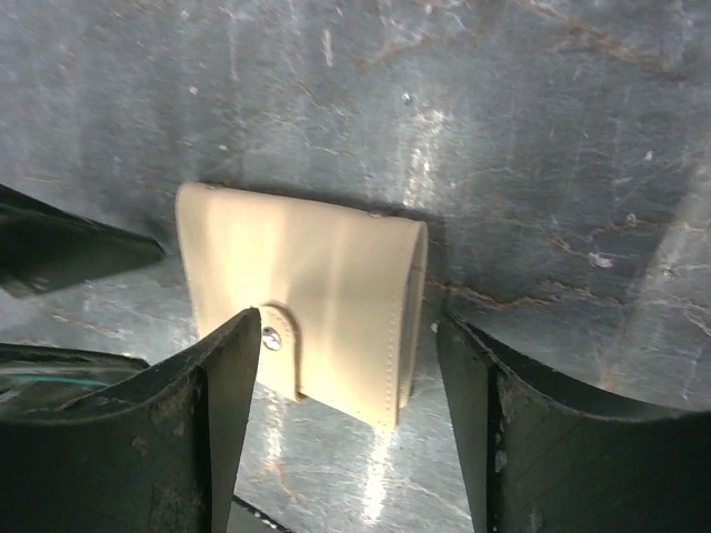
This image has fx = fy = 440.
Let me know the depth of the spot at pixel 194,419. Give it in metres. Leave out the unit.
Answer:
0.089
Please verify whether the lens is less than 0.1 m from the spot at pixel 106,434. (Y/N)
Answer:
Y.
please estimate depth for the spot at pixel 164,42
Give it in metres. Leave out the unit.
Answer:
0.176
